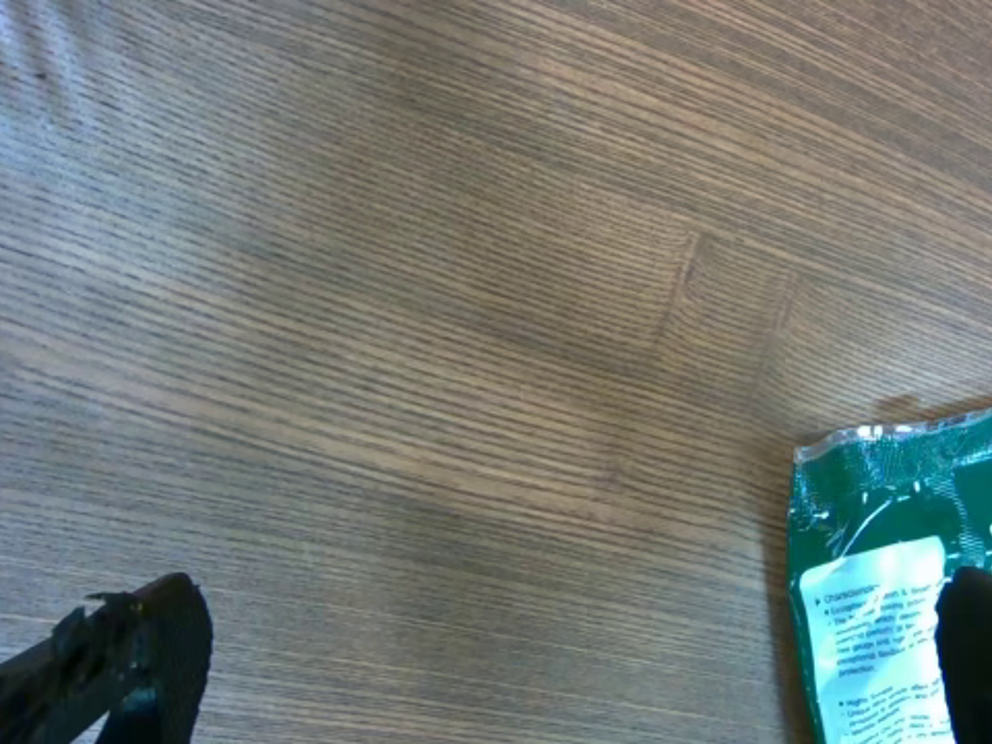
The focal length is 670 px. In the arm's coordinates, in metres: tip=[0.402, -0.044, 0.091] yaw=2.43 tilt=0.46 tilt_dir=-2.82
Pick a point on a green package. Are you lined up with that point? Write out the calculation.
Green package: at (974, 488)
Spot straight below the gripper: (496, 466)
Error right in the picture ≈ 0.160 m
Error up in the picture ≈ -0.013 m
Picture right, in the arm's axes = (cos(yaw), sin(yaw)) = (cos(2.43), sin(2.43)) = (-0.757, 0.653)
Picture up, in the arm's axes = (-sin(yaw), cos(yaw)) = (-0.653, -0.757)
Move = error right × picture right + error up × picture up = 0.160 × (-0.757, 0.653) + (-0.013) × (-0.653, -0.757) = (-0.113, 0.114) m
Target = tip + move = (0.402, -0.044) + (-0.113, 0.114) = (0.289, 0.070) m
Length of the move = √((-0.113)² + 0.114²) = 0.161 m
Lined up (within 0.02 m)? 0.161 ≥ 0.02, so no
